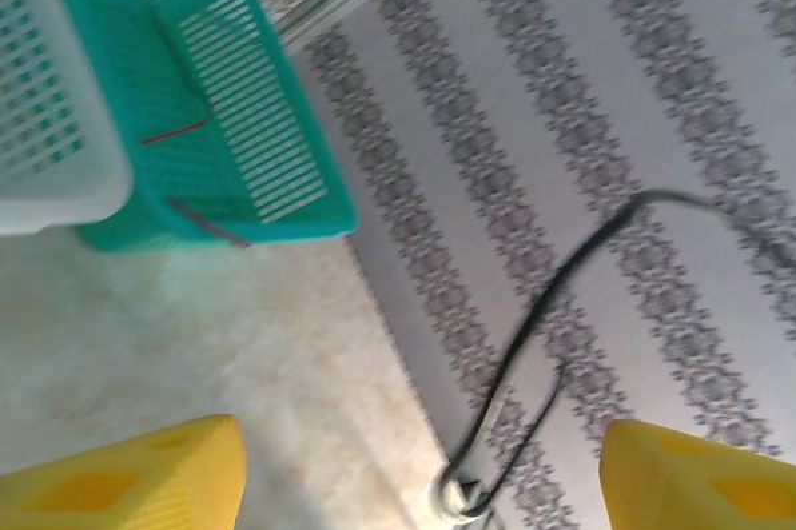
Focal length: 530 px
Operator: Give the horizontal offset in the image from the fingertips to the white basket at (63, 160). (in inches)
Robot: 8.1 in to the left.
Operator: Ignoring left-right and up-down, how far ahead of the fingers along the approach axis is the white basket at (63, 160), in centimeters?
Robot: 21.8 cm.
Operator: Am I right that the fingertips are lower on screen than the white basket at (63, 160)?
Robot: Yes.
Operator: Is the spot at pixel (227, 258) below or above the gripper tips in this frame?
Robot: Above.
